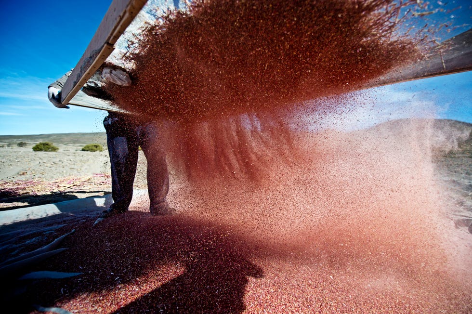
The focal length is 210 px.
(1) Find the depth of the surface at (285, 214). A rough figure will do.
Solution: ~159 cm.
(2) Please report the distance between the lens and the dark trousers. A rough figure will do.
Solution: ~188 cm.
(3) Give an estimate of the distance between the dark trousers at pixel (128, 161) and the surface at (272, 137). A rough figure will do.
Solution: ~126 cm.
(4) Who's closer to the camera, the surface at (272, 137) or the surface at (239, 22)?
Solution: The surface at (239, 22).
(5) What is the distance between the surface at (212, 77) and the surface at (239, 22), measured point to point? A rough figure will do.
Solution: ~35 cm.
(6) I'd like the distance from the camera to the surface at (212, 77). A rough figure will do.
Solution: ~129 cm.
